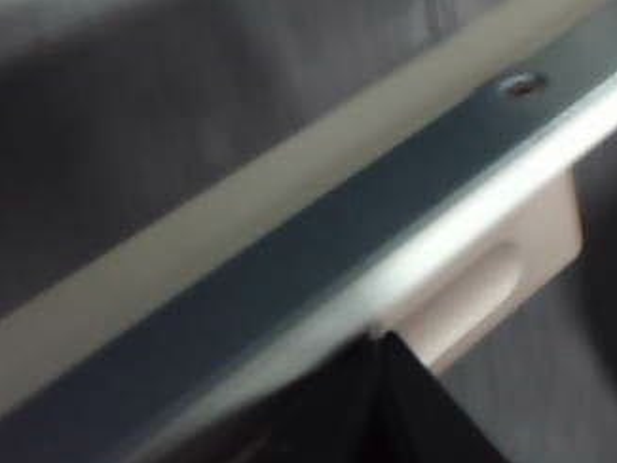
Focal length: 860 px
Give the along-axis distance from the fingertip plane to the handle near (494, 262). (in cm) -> approx. 3.6 centimetres
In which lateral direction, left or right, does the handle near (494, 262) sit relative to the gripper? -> right
